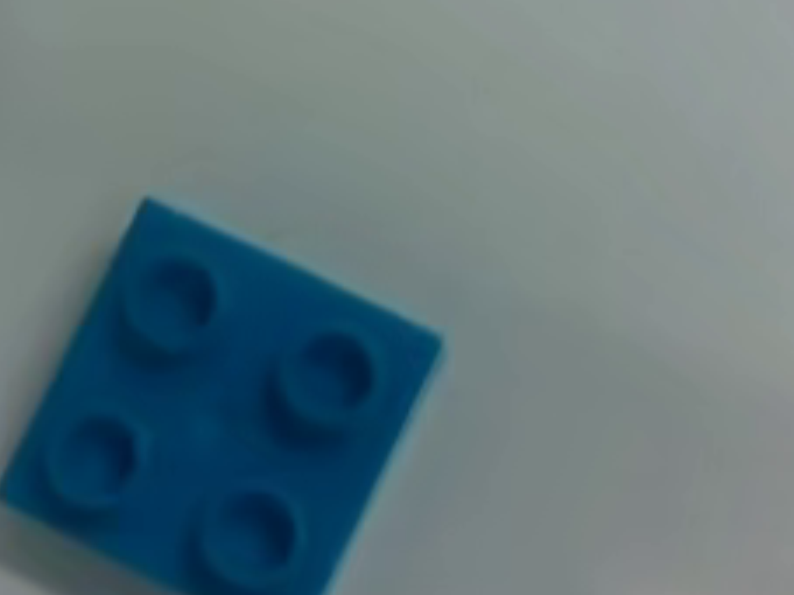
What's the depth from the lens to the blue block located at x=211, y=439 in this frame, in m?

Approx. 0.193 m.

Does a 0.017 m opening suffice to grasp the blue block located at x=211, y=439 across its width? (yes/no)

No.

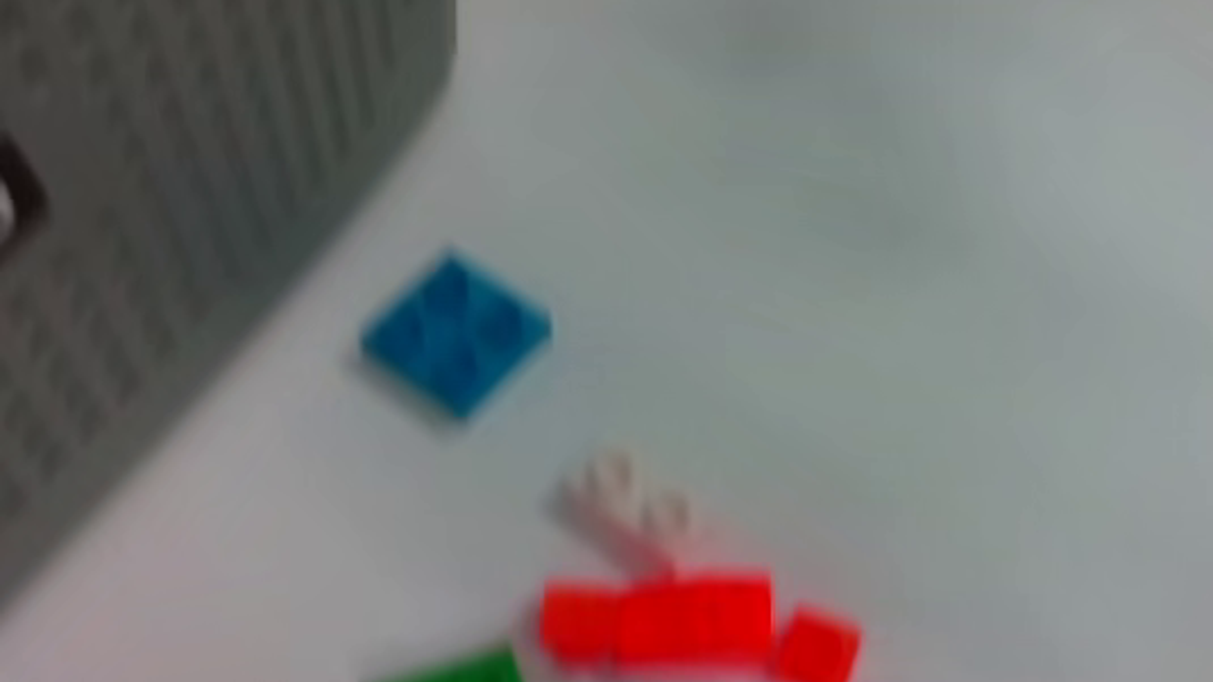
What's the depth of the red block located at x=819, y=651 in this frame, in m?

Approx. 0.287 m.

